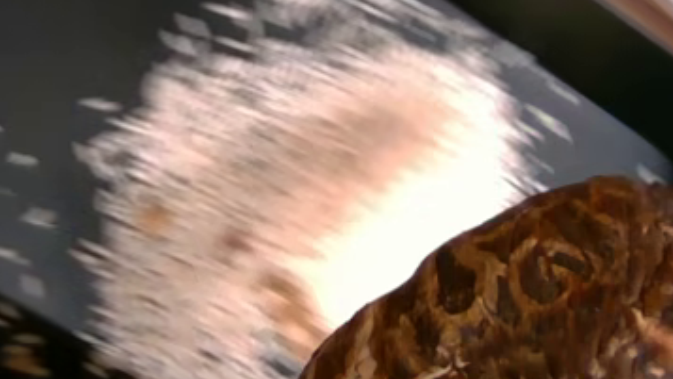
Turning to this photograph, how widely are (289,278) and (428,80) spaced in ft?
0.24

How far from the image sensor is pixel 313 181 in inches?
7.22

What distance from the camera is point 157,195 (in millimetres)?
181

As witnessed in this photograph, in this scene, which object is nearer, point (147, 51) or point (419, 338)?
point (419, 338)

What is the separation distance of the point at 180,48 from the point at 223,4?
0.02 metres

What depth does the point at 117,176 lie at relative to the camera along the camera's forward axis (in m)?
0.18

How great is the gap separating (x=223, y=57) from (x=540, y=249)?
117 mm

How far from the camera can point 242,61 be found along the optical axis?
177mm

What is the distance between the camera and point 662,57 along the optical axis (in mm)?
191

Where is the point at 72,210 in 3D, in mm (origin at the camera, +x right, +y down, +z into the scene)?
(-79, 6, 179)

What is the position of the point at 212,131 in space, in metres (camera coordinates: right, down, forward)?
(-0.037, -0.017, 0.179)

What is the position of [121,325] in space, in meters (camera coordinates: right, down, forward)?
(-0.066, 0.042, 0.186)

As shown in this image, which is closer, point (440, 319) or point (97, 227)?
point (440, 319)

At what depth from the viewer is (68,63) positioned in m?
0.17

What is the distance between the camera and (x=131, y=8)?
172 mm

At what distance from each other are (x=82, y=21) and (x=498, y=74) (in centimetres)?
12.2

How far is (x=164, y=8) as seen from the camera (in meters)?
0.17

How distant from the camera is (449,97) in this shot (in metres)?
0.18

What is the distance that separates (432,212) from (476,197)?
0.01 m

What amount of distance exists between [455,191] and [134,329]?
10.7 centimetres
